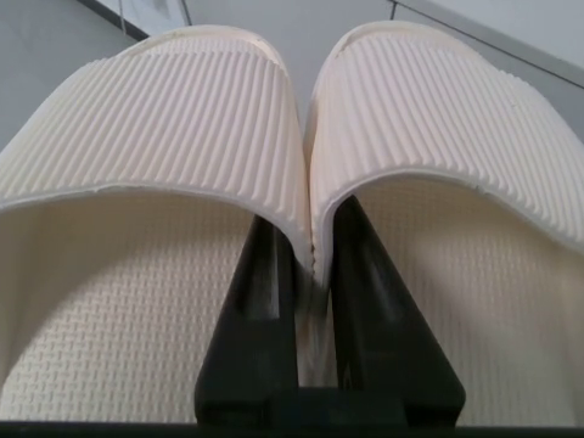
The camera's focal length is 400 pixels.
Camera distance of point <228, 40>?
The depth is 181 mm.

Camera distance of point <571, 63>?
The depth is 247 mm.

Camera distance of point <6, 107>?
The depth is 1301 mm.

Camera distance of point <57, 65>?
The depth is 1354 mm.

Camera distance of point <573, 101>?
The depth is 263 mm.

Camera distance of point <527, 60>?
The depth is 262 mm.

